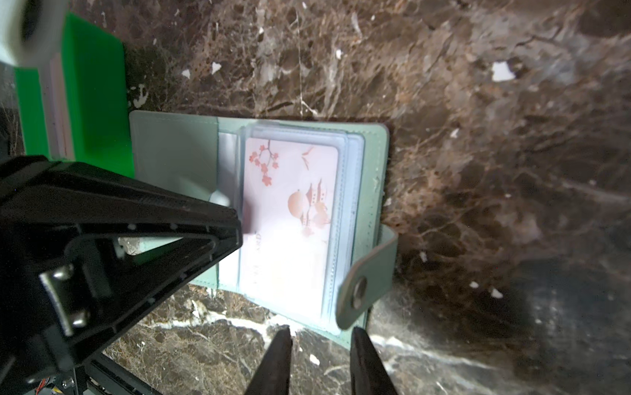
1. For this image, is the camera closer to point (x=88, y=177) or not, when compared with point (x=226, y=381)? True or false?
true
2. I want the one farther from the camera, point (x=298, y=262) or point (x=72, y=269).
point (x=298, y=262)
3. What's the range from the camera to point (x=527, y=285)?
9.3 cm
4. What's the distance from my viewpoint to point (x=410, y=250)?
11.3 cm
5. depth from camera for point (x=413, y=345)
11.7 cm
